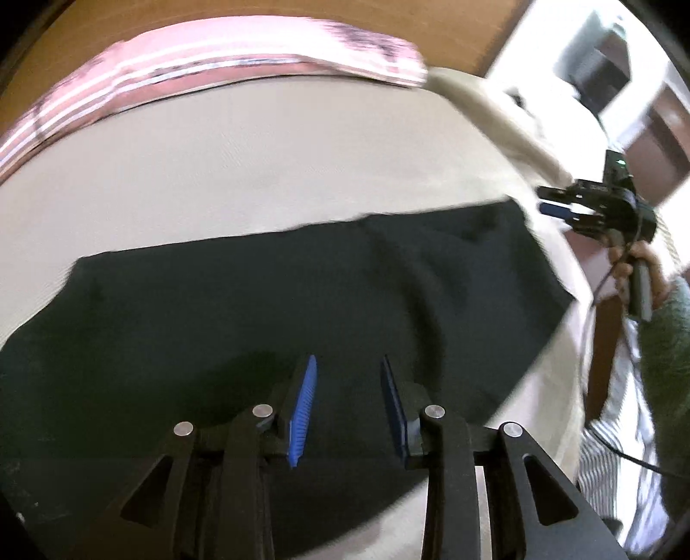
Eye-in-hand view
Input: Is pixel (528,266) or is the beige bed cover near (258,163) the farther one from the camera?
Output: pixel (528,266)
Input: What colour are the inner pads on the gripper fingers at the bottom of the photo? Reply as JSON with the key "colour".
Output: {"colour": "blue"}
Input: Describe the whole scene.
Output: A dark piece of fabric lies spread out on a pale, bed-like surface, with a striped cushion or folded cloth at the far side. Two gripper jaws reach in from the bottom of the view. On the right, a person's hand holds another gripper device with a cable attached.
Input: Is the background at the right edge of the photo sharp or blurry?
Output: Somewhat blurry
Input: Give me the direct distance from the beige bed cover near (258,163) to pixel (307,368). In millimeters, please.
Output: 204
